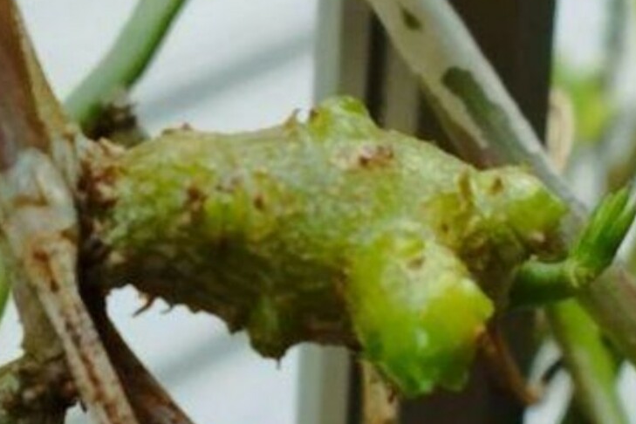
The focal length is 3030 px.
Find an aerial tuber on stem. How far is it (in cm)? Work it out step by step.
Location: (333, 238)
Endpoints: (85, 211), (601, 268)
Span in the image = sqrt((601 - 85)^2 + (268 - 211)^2) = 519 px
Physical span ≈ 3.6 cm
Distance from the camera = focal length * physical span / span in the image = 3030 * 3.6 / 519 = 21.0 cm
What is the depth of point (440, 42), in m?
0.307
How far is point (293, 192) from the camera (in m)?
0.211
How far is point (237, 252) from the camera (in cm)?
21.3
